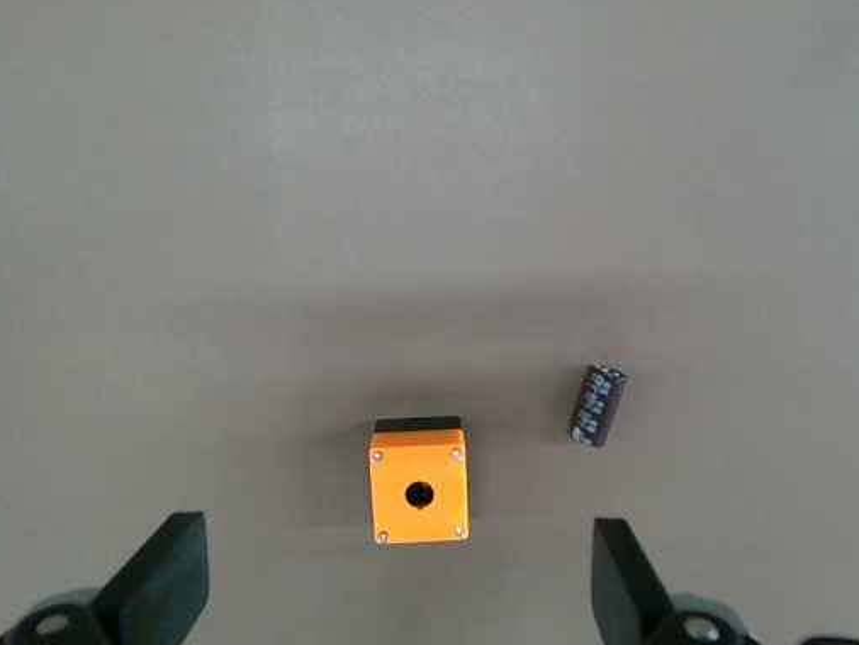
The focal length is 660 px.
1. From this view, does the small black cylinder appear narrower than 5 cm?
[A] No
[B] Yes
B
2. To get to the small black cylinder, must the orange cube at 418,482 move right or left in the picture?
[A] right
[B] left
A
